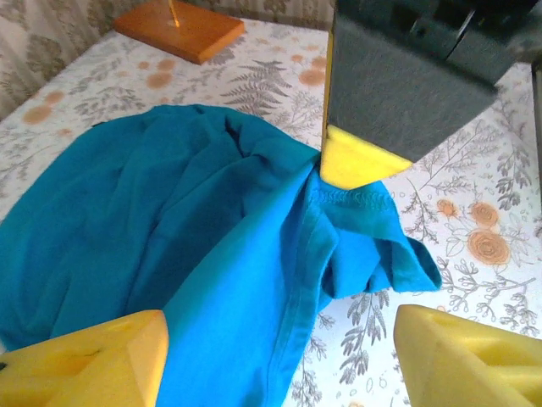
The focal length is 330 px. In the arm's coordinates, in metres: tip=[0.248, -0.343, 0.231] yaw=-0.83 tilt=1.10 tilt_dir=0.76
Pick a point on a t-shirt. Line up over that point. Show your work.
T-shirt: at (169, 220)
Where the gripper would land: (294, 406)
Gap right in the image: about -0.112 m
Gap up in the image: about 0.153 m
Image right, in the arm's axes = (cos(yaw), sin(yaw)) = (cos(-0.83), sin(-0.83)) = (0.675, -0.738)
Image up, in the arm's axes = (-sin(yaw), cos(yaw)) = (0.738, 0.675)
Move = gap right * image right + gap up * image up = -0.112 * (0.675, -0.738) + 0.153 * (0.738, 0.675) = (0.037, 0.186) m
Target = tip + move = (0.248, -0.343) + (0.037, 0.186) = (0.285, -0.157) m
Length of the move = sqrt(0.037^2 + 0.186^2) = 0.190 m
Lined up before the move (within 0.02 m)? 0.190 >= 0.02, so no
